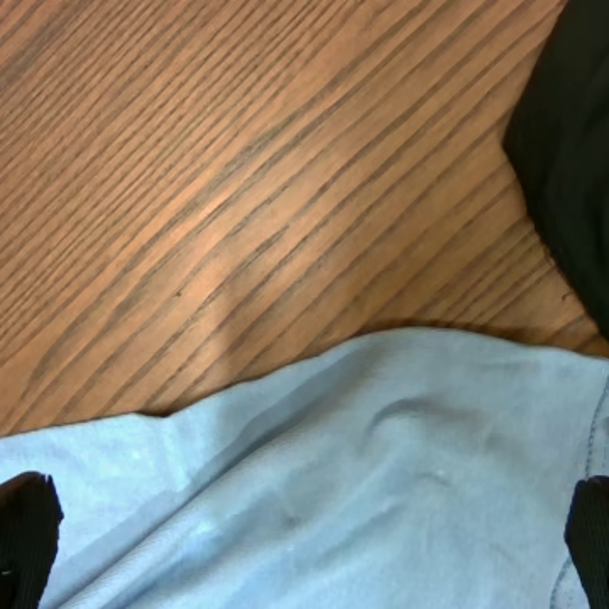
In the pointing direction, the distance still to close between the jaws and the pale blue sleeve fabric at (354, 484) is 0.097 metres.
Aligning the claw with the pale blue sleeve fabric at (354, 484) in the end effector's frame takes 0.016 metres right and 0.086 metres down.
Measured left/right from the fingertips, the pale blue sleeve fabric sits 0.016 metres right.
